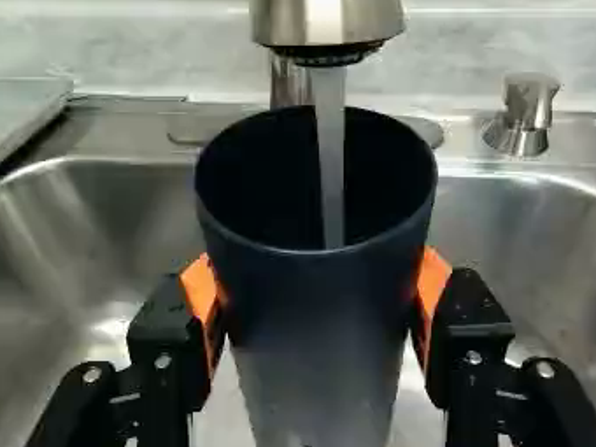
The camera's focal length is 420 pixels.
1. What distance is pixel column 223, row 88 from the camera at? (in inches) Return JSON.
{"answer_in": 18.2}
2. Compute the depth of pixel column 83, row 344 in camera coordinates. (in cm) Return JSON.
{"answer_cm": 47.1}
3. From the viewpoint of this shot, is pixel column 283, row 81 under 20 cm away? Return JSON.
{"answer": false}
